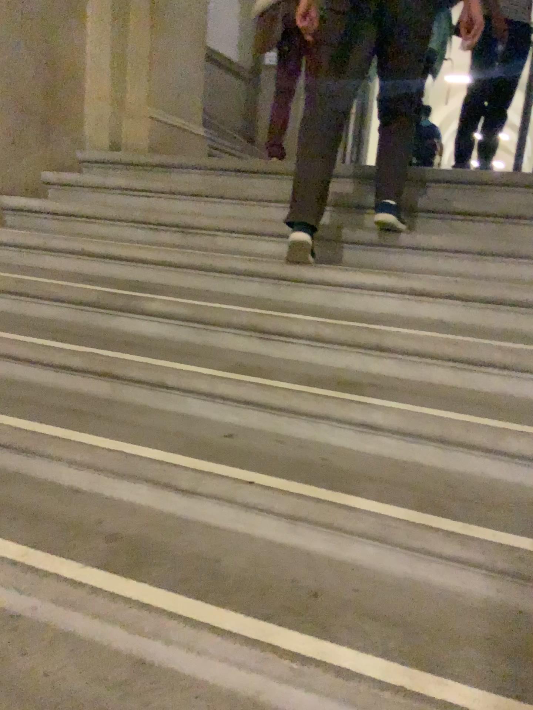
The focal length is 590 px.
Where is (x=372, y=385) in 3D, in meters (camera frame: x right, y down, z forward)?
(0.32, 0.11, 1.75)

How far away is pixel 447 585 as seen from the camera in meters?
1.30

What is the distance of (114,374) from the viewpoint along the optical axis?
192cm

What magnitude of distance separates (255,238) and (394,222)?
1.97 feet

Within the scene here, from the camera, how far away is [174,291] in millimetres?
2277

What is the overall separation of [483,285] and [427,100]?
2.01 meters

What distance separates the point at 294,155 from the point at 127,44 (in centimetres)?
207

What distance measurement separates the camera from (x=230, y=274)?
7.74ft

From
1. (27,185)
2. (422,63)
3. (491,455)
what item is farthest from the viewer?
(27,185)

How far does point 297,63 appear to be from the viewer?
3.57 metres

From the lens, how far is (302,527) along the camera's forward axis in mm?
1406

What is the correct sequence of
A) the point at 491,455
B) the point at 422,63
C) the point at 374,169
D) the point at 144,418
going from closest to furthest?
the point at 491,455, the point at 144,418, the point at 422,63, the point at 374,169

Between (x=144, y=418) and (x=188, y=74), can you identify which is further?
(x=188, y=74)

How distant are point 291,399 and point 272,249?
3.21ft

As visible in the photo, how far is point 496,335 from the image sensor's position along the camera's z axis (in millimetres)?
1876

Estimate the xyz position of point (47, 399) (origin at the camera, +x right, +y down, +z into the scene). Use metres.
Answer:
(-0.69, 0.16, 1.85)

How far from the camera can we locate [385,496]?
1.39 m

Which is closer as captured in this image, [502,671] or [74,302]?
[502,671]

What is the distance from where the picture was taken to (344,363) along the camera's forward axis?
188 centimetres

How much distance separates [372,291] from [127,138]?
2.20 metres

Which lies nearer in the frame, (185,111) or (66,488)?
(66,488)

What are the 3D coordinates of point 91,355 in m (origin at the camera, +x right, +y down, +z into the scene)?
(-0.59, 0.03, 1.97)

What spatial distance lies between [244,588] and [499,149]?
11.3 ft
